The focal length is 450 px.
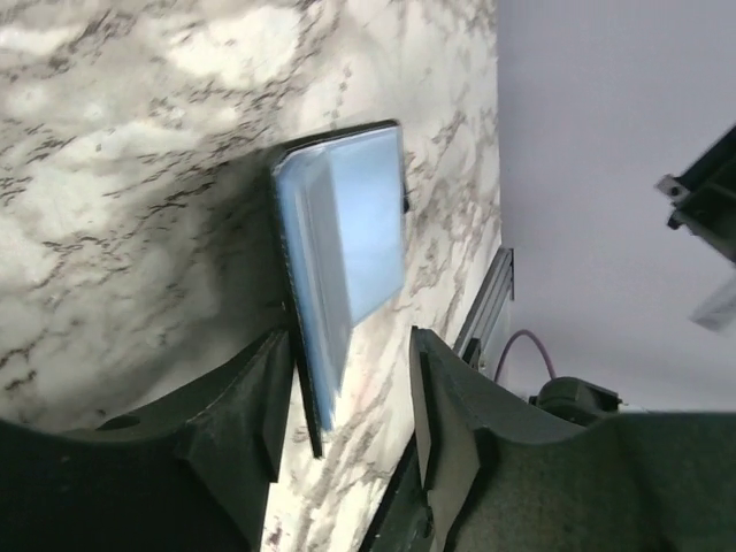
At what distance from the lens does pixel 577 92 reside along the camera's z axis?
21.36 inches

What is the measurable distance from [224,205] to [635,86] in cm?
54.2

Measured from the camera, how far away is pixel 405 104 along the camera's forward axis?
300mm

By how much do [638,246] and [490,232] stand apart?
21.0 cm

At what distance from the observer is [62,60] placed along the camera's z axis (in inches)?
4.30

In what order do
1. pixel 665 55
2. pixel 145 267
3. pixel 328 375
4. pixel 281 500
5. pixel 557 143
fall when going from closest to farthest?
pixel 145 267, pixel 328 375, pixel 281 500, pixel 665 55, pixel 557 143

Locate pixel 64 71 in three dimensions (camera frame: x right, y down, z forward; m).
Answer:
(-0.076, -0.052, 0.110)

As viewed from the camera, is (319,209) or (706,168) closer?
(319,209)

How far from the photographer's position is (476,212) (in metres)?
0.504

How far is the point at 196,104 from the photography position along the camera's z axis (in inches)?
5.76

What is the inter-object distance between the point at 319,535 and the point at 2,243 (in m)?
0.211

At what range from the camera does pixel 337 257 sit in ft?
0.671

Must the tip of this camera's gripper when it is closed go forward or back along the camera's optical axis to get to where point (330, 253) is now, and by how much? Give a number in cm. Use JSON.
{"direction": "forward", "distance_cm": 4.0}

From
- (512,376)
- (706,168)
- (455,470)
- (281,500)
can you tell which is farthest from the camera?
(512,376)

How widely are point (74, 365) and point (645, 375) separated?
769 mm

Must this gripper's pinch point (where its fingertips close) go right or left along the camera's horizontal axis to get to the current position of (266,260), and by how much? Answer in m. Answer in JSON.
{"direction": "left", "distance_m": 0.036}

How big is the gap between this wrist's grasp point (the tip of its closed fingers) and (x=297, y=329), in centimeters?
1.9

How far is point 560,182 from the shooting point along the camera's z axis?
0.601m

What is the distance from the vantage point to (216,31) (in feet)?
0.496

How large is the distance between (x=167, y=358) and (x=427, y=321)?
10.22 inches

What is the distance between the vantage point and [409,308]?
0.339 meters

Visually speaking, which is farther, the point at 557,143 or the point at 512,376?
the point at 512,376

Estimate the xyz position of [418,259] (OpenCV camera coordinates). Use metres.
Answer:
(0.035, -0.017, 0.346)

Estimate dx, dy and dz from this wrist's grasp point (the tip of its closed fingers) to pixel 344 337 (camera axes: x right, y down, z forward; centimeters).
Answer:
(-0.6, 0.6, 5.4)

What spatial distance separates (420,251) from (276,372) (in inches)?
9.19

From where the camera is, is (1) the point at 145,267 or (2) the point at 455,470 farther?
(1) the point at 145,267

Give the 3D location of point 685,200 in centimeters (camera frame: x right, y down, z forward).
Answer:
(18.2, -4.7, 25.8)
